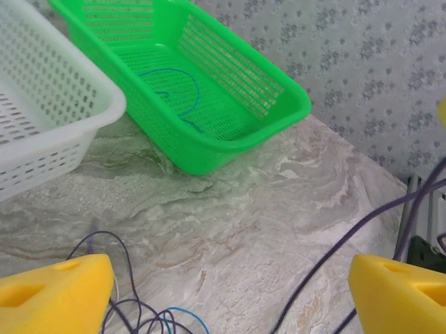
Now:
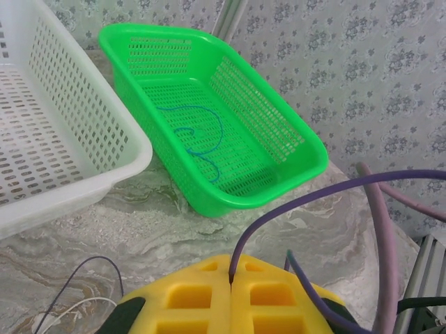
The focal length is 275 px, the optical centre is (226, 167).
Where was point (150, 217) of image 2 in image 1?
[134, 181]
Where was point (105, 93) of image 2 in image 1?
[63, 46]
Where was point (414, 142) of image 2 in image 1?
[391, 83]
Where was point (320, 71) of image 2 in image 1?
[289, 25]
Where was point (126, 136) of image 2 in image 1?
[94, 89]
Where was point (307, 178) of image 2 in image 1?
[293, 121]
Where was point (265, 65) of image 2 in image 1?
[233, 27]
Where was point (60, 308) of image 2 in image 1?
hidden
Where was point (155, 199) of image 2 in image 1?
[137, 163]
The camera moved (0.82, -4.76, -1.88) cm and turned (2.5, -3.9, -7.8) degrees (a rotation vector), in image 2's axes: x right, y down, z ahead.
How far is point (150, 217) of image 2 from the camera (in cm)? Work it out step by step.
In image 1: (134, 181)
Lens distortion: small
Corrected for the turn = (134, 181) rotated by (-2.5, 3.9, 7.8) degrees = (152, 181)
Parallax in y = 181 - 217 = -36 px
Pixels from centre = 181 - 167 = 14 px
Depth = (focal length × move down - pixels from centre × move ahead) / parallax = (275 × (-4.76) - 14 × (-1.88)) / (-36) = (-1309 - (-26.32)) / (-36) = -1282.68 / (-36) = 35.6 cm
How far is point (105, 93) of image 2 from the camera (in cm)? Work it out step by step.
In image 1: (63, 46)
Lens distortion: small
Corrected for the turn = (63, 46) rotated by (-2.5, 3.9, 7.8) degrees = (106, 45)
Parallax in y = 45 - 93 = -48 px
Pixels from centre = 45 - 167 = -122 px
Depth = (focal length × move down - pixels from centre × move ahead) / parallax = (275 × (-4.76) - (-122) × (-1.88)) / (-48) = (-1309 - 229.36) / (-48) = -1538.36 / (-48) = 32.0 cm
